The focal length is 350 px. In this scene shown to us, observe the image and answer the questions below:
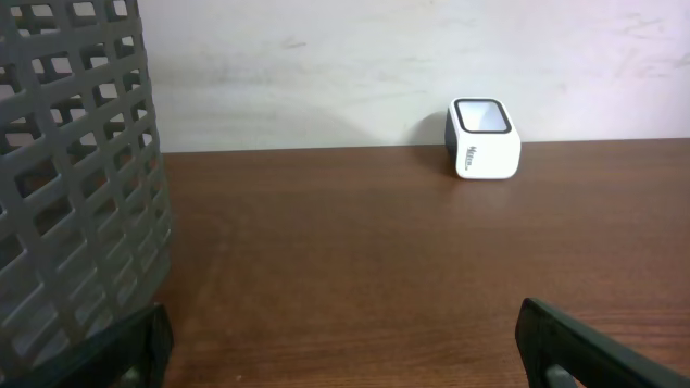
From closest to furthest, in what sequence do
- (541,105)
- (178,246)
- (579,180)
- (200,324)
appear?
(200,324), (178,246), (579,180), (541,105)

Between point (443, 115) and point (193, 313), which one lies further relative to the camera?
point (443, 115)

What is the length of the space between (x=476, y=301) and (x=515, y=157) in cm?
26.7

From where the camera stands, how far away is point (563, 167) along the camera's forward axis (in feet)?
1.816

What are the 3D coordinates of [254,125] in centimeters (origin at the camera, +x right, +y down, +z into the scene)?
(-15.7, -11.9, 61.5)

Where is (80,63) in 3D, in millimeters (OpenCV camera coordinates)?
(-153, -76, 203)

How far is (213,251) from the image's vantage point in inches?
15.28

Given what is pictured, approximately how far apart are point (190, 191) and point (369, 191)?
0.255 metres

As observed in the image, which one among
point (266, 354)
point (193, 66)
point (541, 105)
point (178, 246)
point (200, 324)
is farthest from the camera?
point (541, 105)

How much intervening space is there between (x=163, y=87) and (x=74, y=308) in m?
0.455

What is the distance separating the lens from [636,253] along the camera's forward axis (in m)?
0.376

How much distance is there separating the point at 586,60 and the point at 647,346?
48.6 cm

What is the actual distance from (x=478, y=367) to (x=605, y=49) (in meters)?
0.582

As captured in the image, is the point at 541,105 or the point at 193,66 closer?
the point at 193,66

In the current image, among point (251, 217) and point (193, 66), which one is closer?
point (251, 217)

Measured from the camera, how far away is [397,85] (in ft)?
1.934

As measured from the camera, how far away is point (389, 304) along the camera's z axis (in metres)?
0.320

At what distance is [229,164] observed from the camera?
580mm

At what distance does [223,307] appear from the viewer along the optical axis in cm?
31.9

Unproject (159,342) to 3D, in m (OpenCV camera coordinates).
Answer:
(-0.047, 0.038, 0.089)

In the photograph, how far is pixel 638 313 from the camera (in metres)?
0.307

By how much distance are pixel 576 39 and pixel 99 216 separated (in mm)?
685

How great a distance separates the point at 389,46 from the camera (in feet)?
1.831
